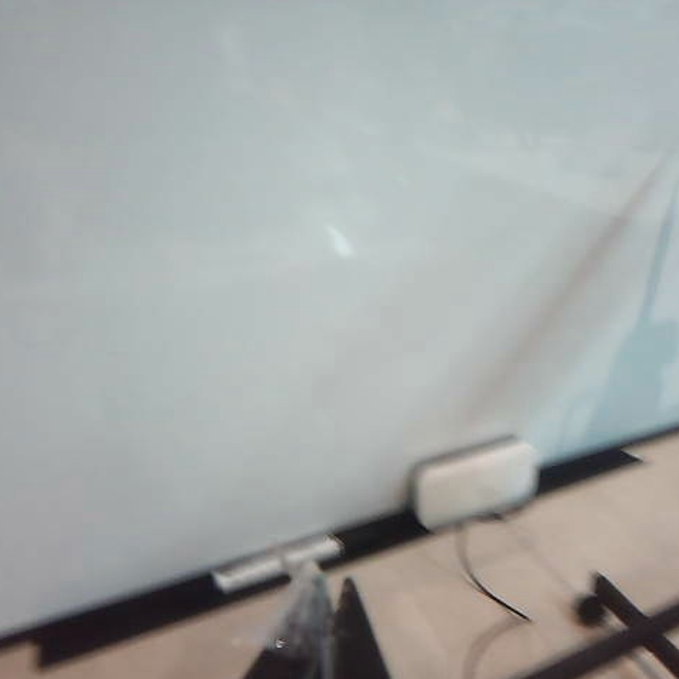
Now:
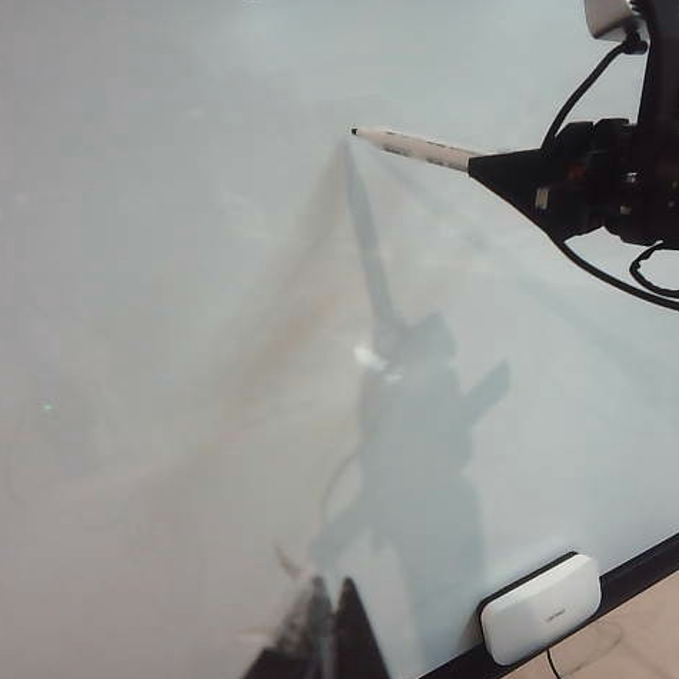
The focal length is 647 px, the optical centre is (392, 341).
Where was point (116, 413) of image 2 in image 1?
[71, 184]
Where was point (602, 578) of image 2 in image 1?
[535, 468]
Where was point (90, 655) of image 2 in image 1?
[13, 435]
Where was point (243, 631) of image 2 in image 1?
[177, 444]
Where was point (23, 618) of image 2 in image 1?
out of view
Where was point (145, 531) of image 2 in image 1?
[87, 319]
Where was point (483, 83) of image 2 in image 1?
out of view
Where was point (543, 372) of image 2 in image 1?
[528, 252]
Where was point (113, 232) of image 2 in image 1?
out of view
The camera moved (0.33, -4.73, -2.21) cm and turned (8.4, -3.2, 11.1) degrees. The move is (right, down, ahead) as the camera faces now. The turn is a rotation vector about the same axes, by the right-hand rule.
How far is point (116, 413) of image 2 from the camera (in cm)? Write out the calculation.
Same point in image 1: (71, 184)
Lens distortion: small
Corrected for the turn = (71, 184) rotated by (-8.4, 3.2, -11.1) degrees = (106, 342)
Disparity in y = 342 - 413 = -71 px
Pixels from centre = 342 - 341 = 1 px
Depth = (focal length * move down - pixels from centre * move ahead) / disparity = (647 * (-4.73) - 1 * (-2.21)) / (-71) = (-3060.31 - (-2.21)) / (-71) = -3058.1 / (-71) = 43.1 cm
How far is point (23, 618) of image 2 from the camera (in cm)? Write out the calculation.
Same point in image 1: out of view, so can't triangulate
Depth by eye ≈ 43.3 cm
